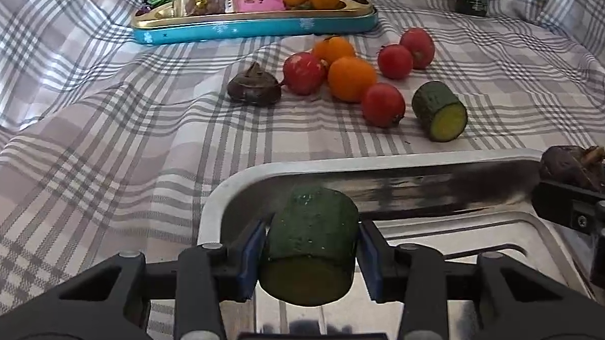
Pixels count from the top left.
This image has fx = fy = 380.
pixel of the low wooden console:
No low wooden console in view
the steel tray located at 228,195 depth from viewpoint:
8.3 in
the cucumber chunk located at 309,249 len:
1.8 in
